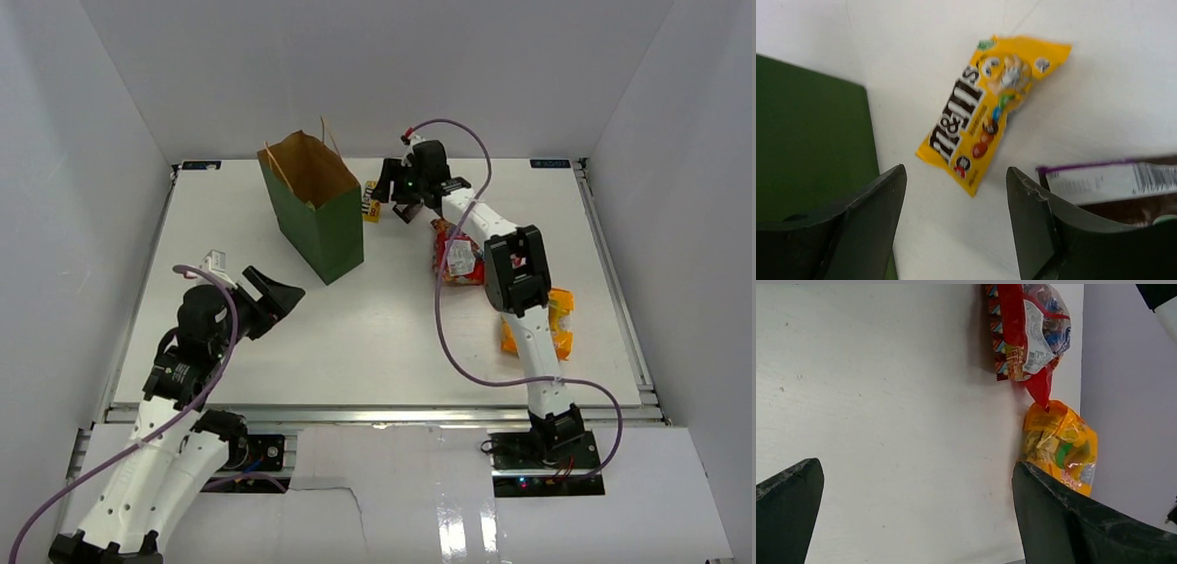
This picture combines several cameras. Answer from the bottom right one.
Along the camera's viewing axis, the red bag seen at (1029, 315) is 50.0 centimeters out.
Seen from the wrist camera, the red bag seen at (1029, 315) is offset from the fingertips by 13.4 centimeters right.
